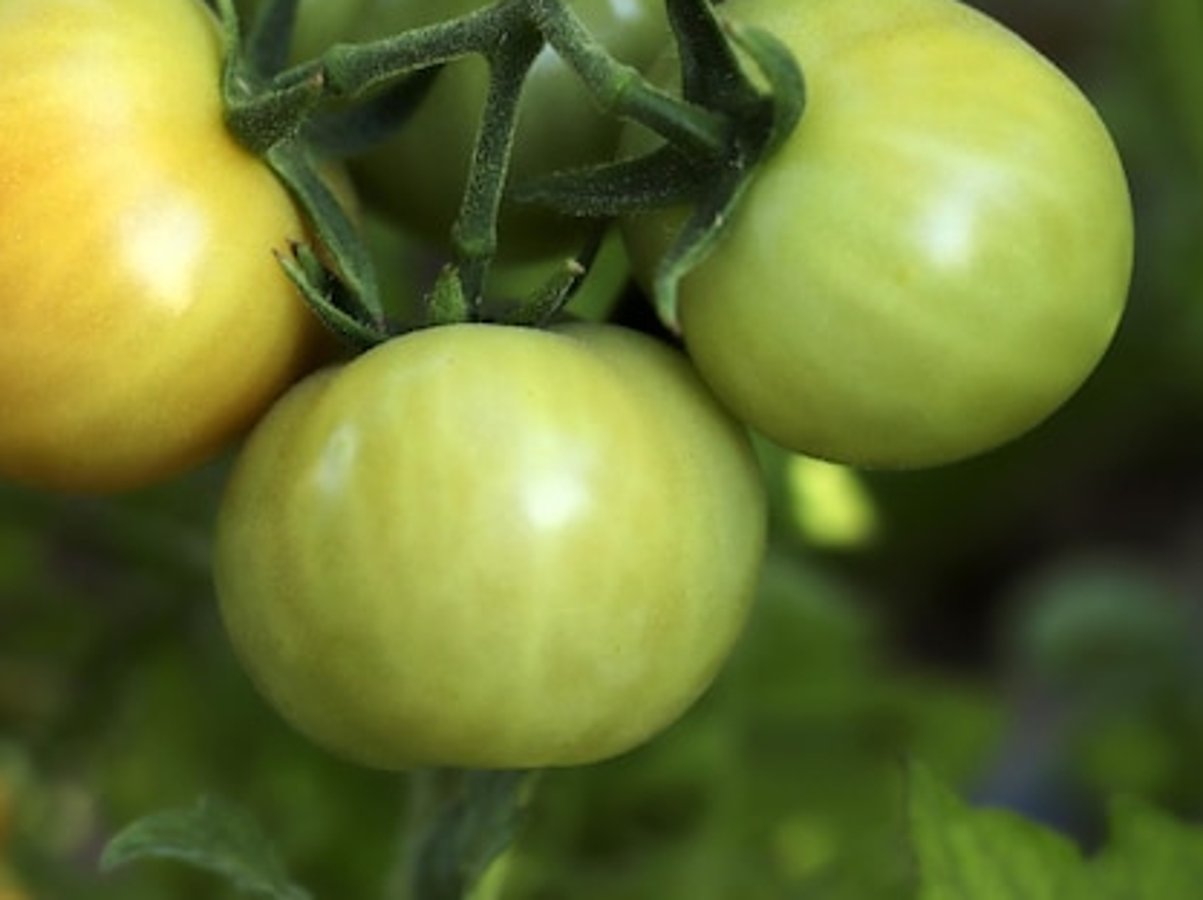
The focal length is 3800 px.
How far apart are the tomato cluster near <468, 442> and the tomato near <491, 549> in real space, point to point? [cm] 1.2
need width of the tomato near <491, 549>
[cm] 6.3
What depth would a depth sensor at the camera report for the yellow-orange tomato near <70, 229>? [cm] 44.3
